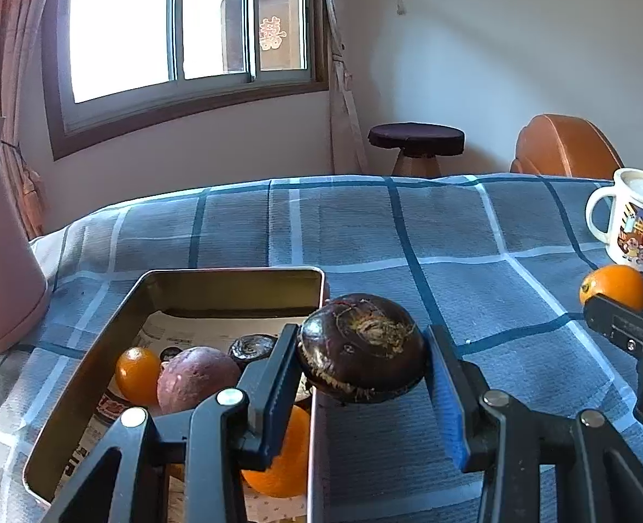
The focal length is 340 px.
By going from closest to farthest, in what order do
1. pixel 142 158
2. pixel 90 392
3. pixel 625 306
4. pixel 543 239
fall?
pixel 625 306, pixel 90 392, pixel 543 239, pixel 142 158

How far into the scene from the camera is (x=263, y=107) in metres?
1.653

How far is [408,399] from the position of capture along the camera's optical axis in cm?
18.7

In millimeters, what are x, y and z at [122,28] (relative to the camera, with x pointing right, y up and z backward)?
(-805, 867, -891)

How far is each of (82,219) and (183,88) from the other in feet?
3.805

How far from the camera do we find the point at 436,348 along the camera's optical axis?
3.89 inches

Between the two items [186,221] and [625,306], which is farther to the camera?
[186,221]

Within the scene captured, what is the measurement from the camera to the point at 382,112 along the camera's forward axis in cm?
237.3

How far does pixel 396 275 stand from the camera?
0.963 feet

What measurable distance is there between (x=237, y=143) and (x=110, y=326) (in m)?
1.505

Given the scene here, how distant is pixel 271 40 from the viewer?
1.753 meters

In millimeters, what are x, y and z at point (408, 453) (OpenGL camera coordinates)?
(44, -104, -156)

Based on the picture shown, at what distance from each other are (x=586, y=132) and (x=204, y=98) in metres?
1.611

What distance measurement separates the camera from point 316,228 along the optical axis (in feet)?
1.083

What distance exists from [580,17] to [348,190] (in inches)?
100.50

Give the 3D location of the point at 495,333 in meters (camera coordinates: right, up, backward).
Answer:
(0.127, -0.055, -0.221)

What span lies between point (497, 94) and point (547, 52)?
520 mm

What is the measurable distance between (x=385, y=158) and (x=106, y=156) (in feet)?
6.585

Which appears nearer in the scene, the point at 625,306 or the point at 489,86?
the point at 625,306

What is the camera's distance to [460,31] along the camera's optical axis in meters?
1.809

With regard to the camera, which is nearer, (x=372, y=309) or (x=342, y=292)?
(x=372, y=309)

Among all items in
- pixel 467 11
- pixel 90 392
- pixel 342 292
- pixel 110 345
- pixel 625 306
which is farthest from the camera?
pixel 467 11

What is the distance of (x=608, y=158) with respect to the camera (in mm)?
853
